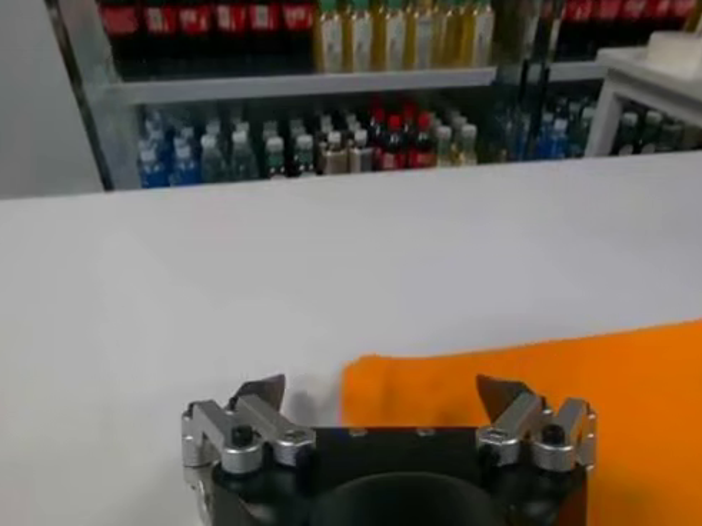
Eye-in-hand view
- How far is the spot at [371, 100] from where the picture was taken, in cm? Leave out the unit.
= 127.0
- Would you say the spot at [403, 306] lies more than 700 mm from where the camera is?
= no
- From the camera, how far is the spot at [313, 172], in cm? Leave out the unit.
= 119.3
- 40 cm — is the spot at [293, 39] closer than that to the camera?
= no
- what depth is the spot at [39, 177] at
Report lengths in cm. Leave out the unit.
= 161.4
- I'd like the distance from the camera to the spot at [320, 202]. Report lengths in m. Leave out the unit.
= 0.401
